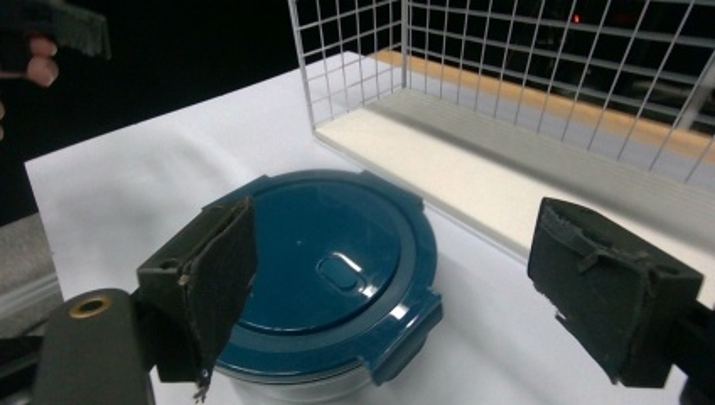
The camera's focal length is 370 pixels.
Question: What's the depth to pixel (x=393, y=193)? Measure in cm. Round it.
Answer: About 23 centimetres.

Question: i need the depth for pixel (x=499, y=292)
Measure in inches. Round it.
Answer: About 10 inches.

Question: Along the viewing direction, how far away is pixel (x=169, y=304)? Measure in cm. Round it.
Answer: About 6 centimetres.

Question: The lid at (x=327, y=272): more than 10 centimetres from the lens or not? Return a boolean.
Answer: True

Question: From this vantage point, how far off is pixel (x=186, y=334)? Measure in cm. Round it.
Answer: About 6 centimetres.

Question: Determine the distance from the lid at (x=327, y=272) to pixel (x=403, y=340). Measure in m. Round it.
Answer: About 0.05 metres.

